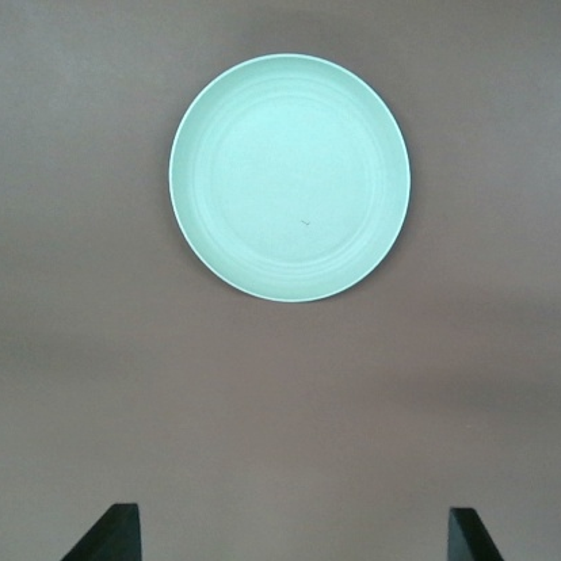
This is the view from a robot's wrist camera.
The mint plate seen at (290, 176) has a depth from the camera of 20 inches.
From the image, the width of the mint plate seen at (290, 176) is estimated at 9 inches.
